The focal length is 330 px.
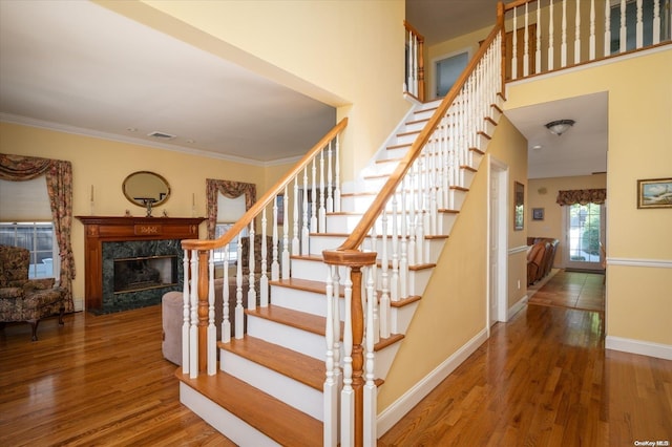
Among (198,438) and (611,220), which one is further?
(611,220)

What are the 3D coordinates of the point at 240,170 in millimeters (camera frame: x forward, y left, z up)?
(7270, 2122, 1184)

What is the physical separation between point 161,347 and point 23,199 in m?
3.20

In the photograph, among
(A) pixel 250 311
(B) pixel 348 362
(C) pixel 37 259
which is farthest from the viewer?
(C) pixel 37 259

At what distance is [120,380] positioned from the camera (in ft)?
8.88

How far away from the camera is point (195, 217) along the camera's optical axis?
634 cm

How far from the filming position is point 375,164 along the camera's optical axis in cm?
370

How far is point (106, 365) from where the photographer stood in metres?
2.99

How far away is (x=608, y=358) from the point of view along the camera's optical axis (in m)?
3.04

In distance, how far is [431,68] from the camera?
21.2ft

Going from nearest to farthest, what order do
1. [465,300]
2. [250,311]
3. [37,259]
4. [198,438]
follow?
[198,438], [250,311], [465,300], [37,259]

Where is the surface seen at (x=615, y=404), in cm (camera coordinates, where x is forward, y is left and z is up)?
(226, -194, -126)

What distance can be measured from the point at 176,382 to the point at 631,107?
16.1 feet

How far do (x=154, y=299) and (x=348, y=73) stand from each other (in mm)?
4782

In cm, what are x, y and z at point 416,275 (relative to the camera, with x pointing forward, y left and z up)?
(223, -55, -36)

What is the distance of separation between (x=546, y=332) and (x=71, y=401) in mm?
4580

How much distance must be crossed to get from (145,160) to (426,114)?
4.75 m

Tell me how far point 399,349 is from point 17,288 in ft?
14.9

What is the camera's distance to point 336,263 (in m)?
1.52

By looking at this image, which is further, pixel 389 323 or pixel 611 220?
pixel 611 220

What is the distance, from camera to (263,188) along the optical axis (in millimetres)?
7738

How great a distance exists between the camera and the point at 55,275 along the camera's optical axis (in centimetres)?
485

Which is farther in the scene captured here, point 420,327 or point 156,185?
point 156,185
